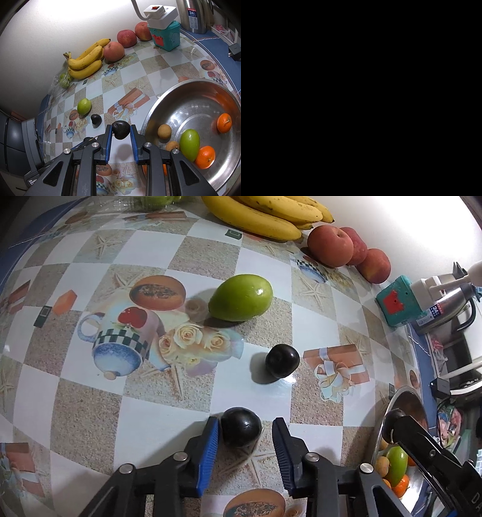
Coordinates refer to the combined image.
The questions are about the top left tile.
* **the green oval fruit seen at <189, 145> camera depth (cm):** 9.8
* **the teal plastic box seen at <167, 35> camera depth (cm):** 16.9
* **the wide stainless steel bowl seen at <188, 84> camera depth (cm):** 13.4
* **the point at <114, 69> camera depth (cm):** 28.2
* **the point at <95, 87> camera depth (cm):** 28.8
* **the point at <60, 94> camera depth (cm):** 42.2
